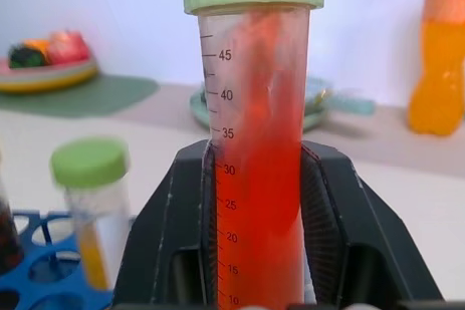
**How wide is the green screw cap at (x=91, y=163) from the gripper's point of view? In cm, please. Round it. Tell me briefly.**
About 3cm, judging by the image.

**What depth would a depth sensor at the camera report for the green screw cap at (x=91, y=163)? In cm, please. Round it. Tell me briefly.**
17cm, roughly.

